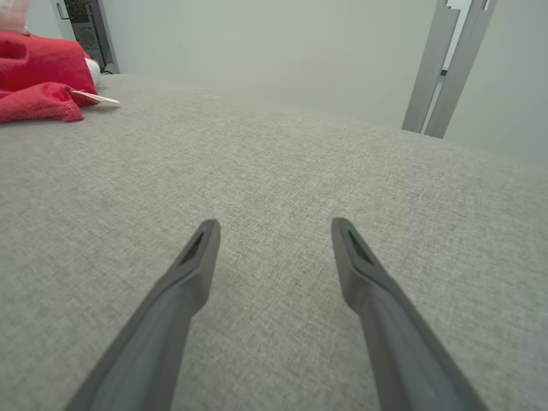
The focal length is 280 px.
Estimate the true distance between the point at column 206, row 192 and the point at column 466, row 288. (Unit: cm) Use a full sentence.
As the crow flies, the point at column 206, row 192 to the point at column 466, row 288 is 13.0 cm.
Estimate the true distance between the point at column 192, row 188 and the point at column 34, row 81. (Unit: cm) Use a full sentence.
As the crow flies, the point at column 192, row 188 to the point at column 34, row 81 is 22.9 cm.
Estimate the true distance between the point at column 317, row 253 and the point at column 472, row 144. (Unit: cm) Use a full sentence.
As the crow flies, the point at column 317, row 253 to the point at column 472, row 144 is 52.6 cm.
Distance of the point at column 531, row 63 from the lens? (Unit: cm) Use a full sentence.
The point at column 531, row 63 lies at roughly 41.5 cm from the camera.
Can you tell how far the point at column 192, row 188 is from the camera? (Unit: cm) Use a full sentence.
Measured from the camera, the point at column 192, row 188 is 16.3 cm away.
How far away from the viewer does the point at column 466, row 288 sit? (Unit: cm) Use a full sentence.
Measured from the camera, the point at column 466, row 288 is 11.2 cm away.
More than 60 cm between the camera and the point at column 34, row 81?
No.
